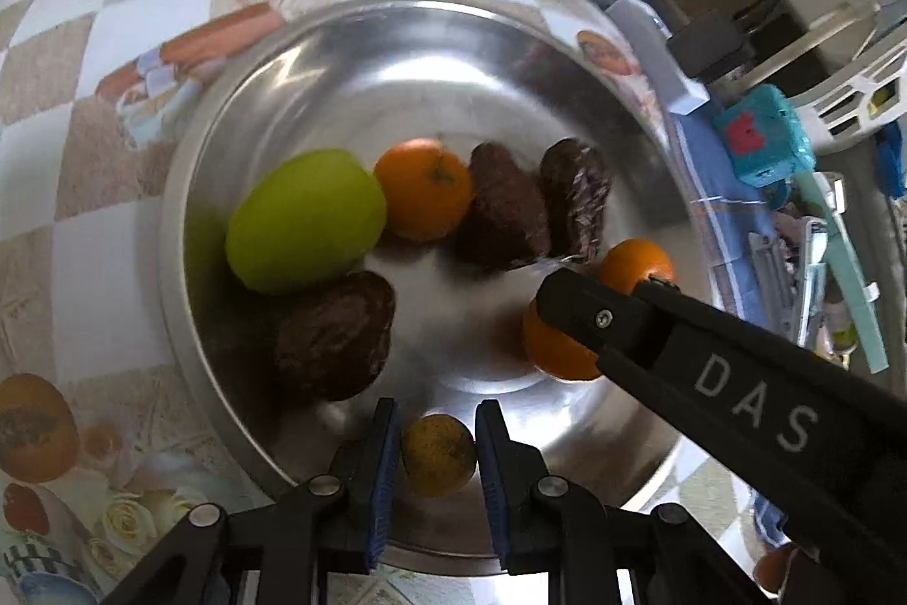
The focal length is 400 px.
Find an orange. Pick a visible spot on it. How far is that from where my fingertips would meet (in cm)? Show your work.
Where the fingertips would meet: pixel (432, 407), depth ≈ 13.1 cm
Orange: pixel (427, 188), depth ≈ 12.2 cm
Forward = object depth - fingertip depth = 12.2 - 13.1 = -0.9 cm
Right of the fingertips ≈ -0.1 cm
Down from the fingertips ≈ -7.1 cm
Straight-line distance = √(forward² + right² + down²) = √((-0.9)² + (-0.1)² + (-7.1)²) = 7.2 cm
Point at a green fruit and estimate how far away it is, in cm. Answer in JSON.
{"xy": [316, 215], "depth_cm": 10.0}
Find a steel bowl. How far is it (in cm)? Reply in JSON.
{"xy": [362, 77], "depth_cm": 14.7}
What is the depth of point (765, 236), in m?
0.279
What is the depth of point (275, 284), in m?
0.105
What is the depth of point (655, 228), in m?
0.186
